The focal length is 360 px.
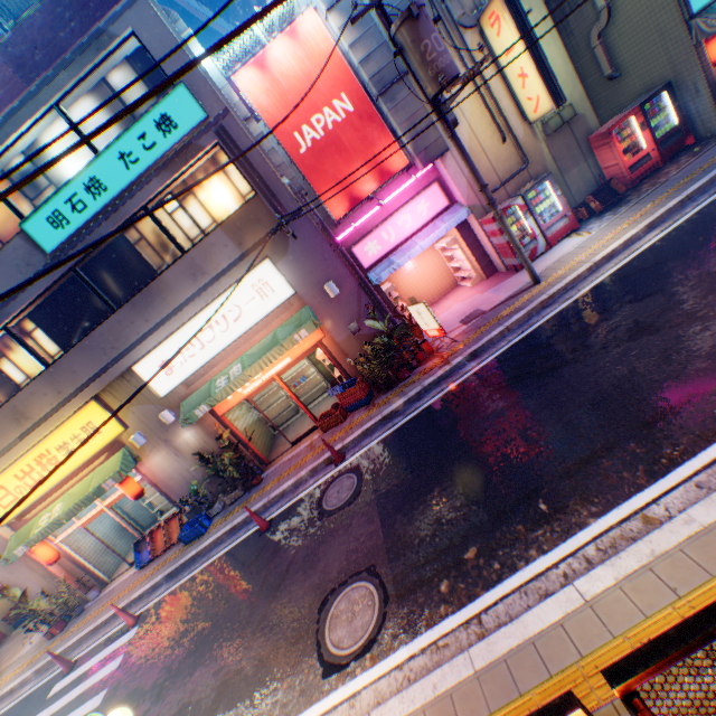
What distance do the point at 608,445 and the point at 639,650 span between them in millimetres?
4427

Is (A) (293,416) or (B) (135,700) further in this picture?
(A) (293,416)

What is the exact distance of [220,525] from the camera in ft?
36.2

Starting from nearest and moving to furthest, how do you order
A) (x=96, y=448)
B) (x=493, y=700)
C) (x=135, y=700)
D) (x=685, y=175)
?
(x=493, y=700)
(x=135, y=700)
(x=685, y=175)
(x=96, y=448)

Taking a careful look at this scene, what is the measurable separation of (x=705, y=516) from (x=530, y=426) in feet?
9.37

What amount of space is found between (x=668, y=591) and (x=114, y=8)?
1469cm

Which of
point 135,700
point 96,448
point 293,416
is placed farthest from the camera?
point 293,416

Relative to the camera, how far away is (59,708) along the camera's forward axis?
349 inches

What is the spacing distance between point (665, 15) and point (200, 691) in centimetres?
1965

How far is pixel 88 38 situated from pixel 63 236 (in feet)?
15.9

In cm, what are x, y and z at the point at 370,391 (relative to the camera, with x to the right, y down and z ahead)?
(42, 107, 1162)

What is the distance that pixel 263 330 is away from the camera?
11.2 metres

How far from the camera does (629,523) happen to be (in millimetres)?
4188

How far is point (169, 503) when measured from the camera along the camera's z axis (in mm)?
15773

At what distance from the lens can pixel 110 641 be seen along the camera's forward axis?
10.0 metres

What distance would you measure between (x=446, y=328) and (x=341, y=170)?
20.2ft

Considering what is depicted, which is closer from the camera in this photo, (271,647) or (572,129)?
(271,647)

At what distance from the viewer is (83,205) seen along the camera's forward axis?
377 inches

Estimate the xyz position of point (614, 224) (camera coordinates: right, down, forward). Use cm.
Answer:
(746, -388, 1040)

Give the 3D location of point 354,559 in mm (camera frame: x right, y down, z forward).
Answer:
(-72, 3697, 6555)

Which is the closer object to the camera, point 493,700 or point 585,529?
point 493,700

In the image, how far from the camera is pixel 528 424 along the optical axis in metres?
6.50

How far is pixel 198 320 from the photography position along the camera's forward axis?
1082cm
